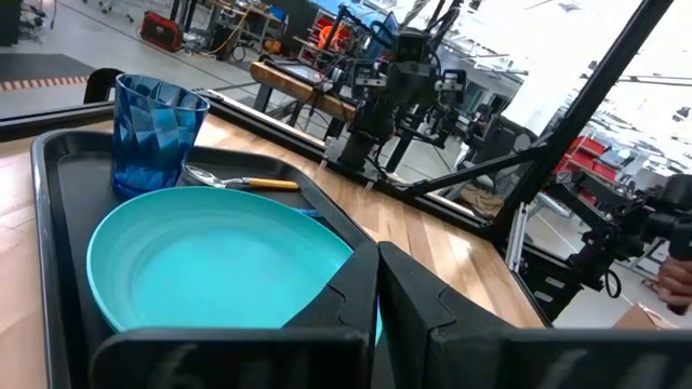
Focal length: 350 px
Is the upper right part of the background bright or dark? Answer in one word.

Bright

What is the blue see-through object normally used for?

It is a cup, normally used for drinking.

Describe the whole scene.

A black tray holding a turquoise plate, a blue cup and some cutlery sits on a wooden tabletop, with dark gripper fingers in front of it. Behind the table is a bright workshop or lab space with robotic equipment, black frames and red items. Part of a person's hand shows at the right edge.

What's the range from the camera to the plate at pixel [205, 259]? Use feet.

roughly 1.0 ft

